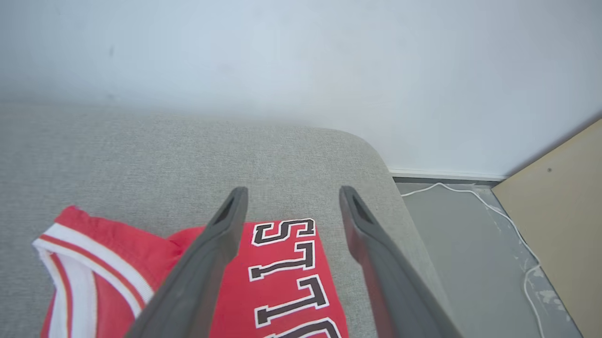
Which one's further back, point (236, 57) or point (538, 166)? Point (538, 166)
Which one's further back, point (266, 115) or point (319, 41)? Point (266, 115)
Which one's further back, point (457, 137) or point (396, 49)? Point (457, 137)
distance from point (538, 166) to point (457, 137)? 0.443 m
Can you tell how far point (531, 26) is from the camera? 0.404 m
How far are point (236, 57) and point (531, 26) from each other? 0.546 m
